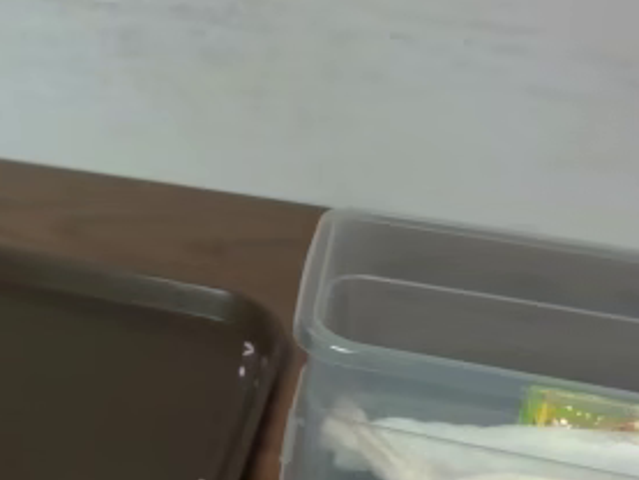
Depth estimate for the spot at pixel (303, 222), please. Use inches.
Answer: 23.5 inches or so.
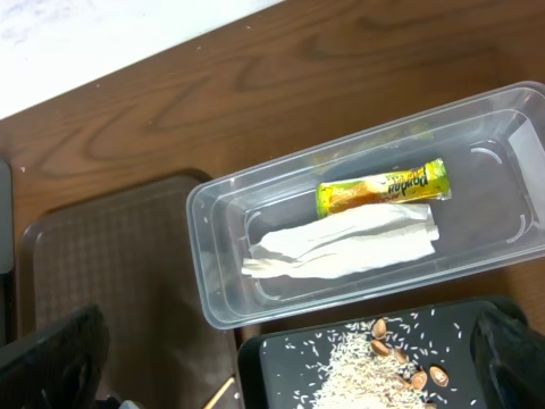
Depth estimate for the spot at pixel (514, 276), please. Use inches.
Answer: 13.4 inches or so.
